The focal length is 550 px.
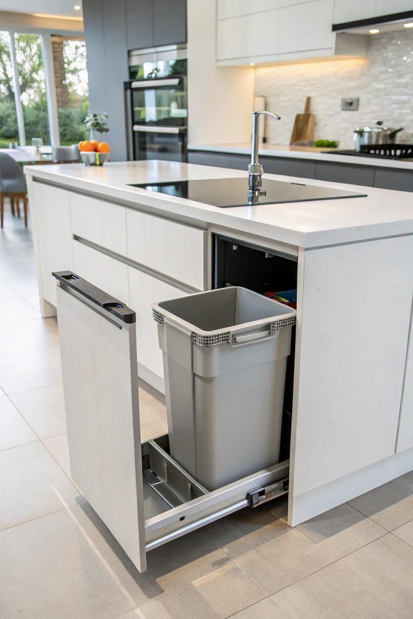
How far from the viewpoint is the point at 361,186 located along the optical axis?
2.25m

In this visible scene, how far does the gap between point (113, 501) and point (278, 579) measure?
46 centimetres

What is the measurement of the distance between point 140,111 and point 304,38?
195 centimetres

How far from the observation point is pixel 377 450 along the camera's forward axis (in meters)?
1.69

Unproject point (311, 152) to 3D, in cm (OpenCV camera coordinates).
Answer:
(73, -109, 384)

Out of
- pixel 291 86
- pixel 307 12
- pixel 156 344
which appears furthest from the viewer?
pixel 291 86

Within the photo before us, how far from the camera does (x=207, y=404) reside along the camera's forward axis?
56.4 inches

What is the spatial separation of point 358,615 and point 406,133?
328 cm

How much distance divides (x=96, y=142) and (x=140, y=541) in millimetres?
2489

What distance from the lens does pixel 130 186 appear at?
2232 mm

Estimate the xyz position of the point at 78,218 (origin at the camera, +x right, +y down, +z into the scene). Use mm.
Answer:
(-620, -443, 2689)

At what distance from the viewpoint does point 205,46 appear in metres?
4.67

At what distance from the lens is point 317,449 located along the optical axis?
154 centimetres

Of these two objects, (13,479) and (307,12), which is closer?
(13,479)

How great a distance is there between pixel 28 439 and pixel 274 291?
1.06 m

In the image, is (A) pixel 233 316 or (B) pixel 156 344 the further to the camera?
(B) pixel 156 344

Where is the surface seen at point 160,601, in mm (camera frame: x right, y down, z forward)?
(-110, 704, 1337)

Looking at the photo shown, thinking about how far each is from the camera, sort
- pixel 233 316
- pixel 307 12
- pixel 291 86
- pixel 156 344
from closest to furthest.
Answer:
pixel 233 316 → pixel 156 344 → pixel 307 12 → pixel 291 86

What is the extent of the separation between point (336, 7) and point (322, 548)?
342 centimetres

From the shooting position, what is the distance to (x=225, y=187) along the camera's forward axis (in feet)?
7.30

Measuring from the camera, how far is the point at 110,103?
5.73m

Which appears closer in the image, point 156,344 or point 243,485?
point 243,485

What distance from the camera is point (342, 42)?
375 centimetres
